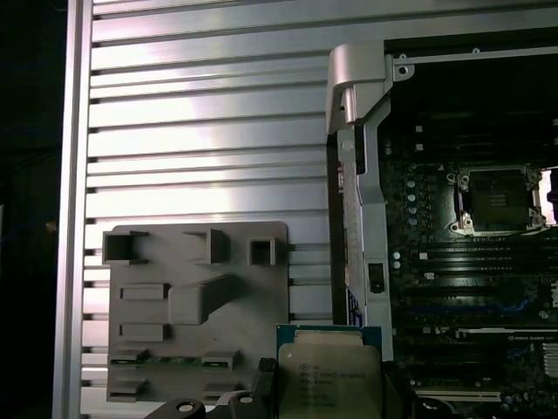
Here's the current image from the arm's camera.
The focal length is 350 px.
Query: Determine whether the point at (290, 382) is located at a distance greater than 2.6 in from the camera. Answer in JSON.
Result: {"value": true}
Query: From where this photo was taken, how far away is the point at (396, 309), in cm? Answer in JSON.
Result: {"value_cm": 36.2}
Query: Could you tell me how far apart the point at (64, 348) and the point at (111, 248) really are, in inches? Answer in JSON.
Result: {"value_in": 5.9}
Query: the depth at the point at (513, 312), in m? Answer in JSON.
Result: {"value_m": 0.350}
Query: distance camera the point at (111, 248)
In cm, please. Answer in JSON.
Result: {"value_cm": 38.8}
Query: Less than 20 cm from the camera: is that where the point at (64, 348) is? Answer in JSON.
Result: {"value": false}
